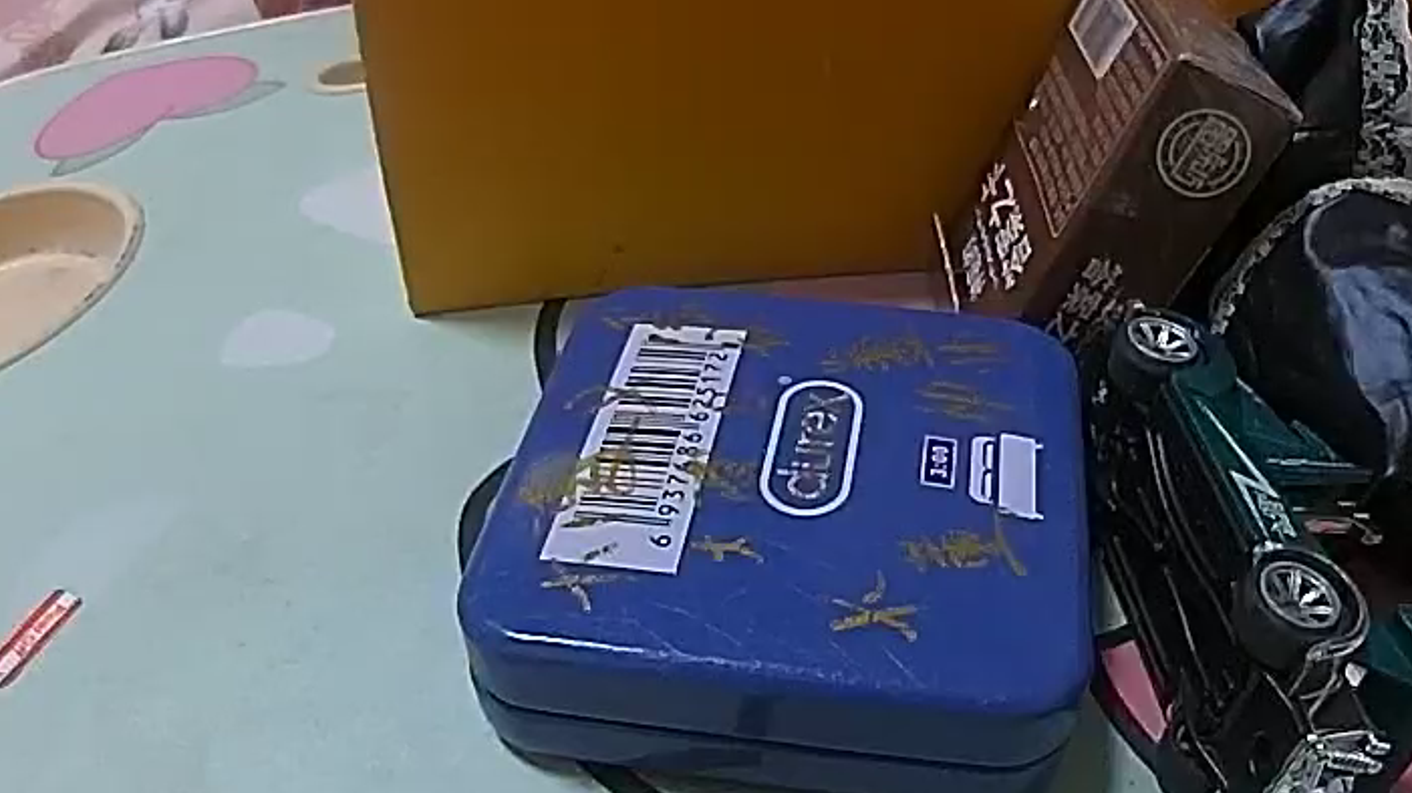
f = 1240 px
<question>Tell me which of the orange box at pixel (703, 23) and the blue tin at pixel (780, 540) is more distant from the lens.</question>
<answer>The orange box is deeper.</answer>
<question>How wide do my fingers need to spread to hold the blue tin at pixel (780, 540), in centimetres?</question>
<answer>Looks like 6.3 cm.</answer>
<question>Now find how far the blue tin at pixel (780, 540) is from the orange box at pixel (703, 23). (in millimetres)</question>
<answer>I'd say 81 mm.</answer>
